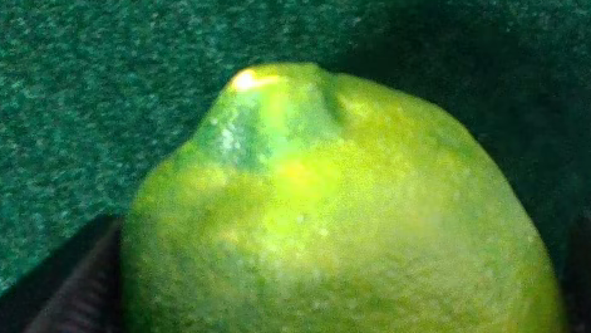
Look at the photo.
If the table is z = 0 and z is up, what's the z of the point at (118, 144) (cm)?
0.0 centimetres
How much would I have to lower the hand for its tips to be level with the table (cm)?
3.6 centimetres
